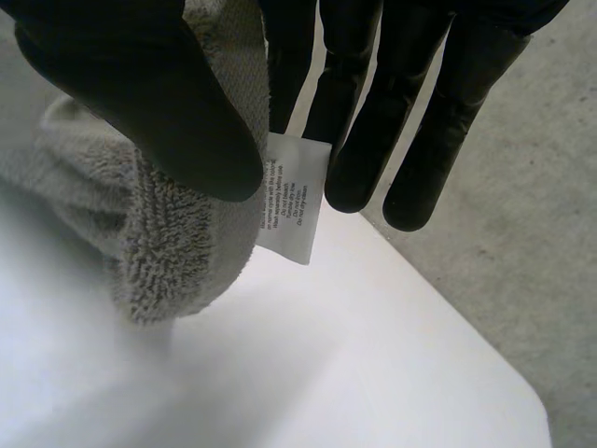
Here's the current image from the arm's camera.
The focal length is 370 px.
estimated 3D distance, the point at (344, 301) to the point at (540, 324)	38.3 cm
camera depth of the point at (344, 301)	45.1 cm
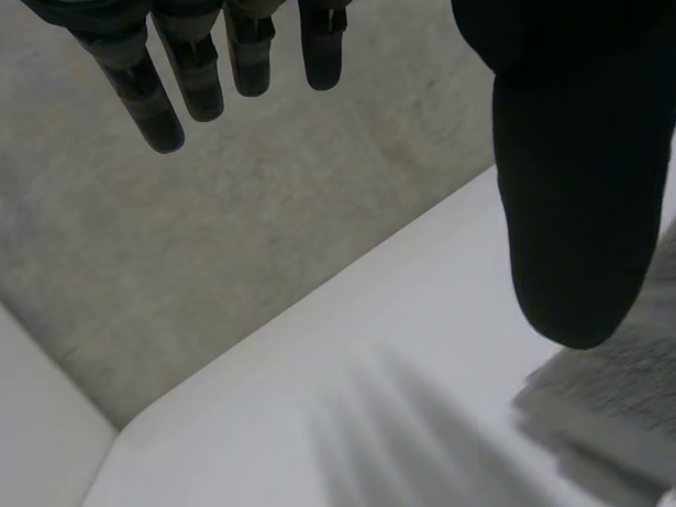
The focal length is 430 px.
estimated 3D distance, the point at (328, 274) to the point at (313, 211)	10.1 cm
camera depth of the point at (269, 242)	66.2 cm
